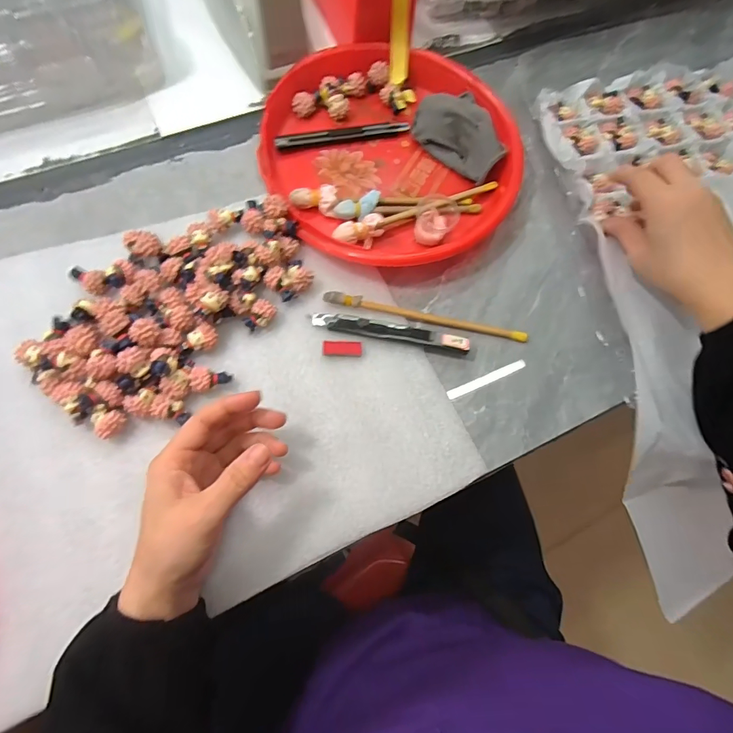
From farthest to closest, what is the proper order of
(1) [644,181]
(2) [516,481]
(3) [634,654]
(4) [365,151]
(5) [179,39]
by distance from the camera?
1. (3) [634,654]
2. (2) [516,481]
3. (5) [179,39]
4. (4) [365,151]
5. (1) [644,181]

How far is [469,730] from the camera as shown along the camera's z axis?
20.3cm

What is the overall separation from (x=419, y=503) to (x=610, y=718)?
16.8cm

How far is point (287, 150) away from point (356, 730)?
0.46 meters

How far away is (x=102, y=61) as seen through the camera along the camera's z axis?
0.41 meters

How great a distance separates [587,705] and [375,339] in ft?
0.87

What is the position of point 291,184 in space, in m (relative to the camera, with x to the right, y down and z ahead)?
(-0.072, -0.175, 0.413)

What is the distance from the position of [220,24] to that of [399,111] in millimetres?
227

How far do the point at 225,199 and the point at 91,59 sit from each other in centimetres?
17.8

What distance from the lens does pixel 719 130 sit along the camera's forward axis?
45.5cm

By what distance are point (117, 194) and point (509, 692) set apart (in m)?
0.49

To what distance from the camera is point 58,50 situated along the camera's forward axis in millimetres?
390

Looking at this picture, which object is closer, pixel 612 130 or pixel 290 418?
pixel 290 418

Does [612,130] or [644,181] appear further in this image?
[612,130]

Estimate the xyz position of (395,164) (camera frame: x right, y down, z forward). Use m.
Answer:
(0.029, -0.203, 0.432)

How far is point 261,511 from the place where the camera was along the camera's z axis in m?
0.32

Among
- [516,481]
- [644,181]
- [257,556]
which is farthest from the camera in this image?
[516,481]

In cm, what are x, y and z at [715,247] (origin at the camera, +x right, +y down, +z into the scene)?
(25.4, -8.7, 31.3)

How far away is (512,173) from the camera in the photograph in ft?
1.36

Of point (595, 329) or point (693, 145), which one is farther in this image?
point (693, 145)

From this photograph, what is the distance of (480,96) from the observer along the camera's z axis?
44.1 cm

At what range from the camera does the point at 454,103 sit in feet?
1.40

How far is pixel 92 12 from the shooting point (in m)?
0.39
